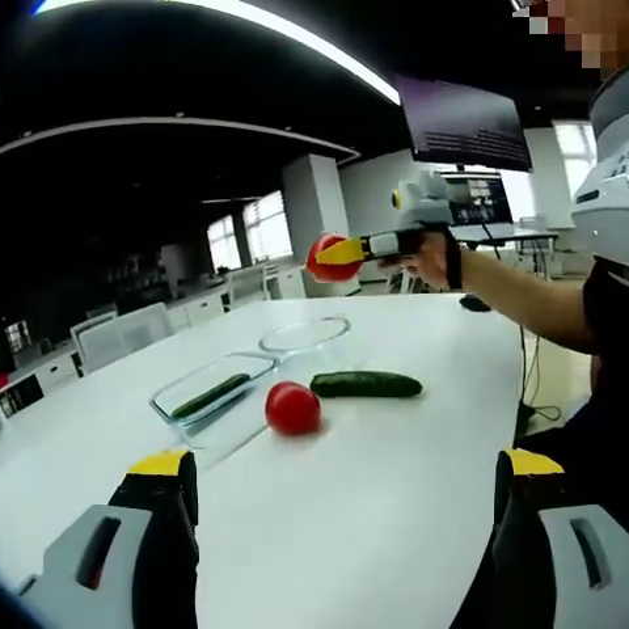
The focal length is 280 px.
**Does moving the dark monitor at column 459, row 123 to the image centre require increasing its x-coordinate?**
No.

**Would nudging the dark monitor at column 459, row 123 leftward in the camera's view give it more room from the tomato at column 292, row 406?**
No.

**Of the statements the dark monitor at column 459, row 123 is nearer or the cucumber at column 345, row 383 is nearer, regarding closeness to the lens, which one holds?**
The cucumber is nearer.

**Reading the photo as a north-up map, which of the dark monitor at column 459, row 123 or the cucumber at column 345, row 383 would you reach first when walking in from its southern edge?**
The cucumber.

**Were the photo printed and hung upside down on a wall, which of the cucumber at column 345, row 383 or the dark monitor at column 459, row 123 would be seen nearer the floor?**
The dark monitor.

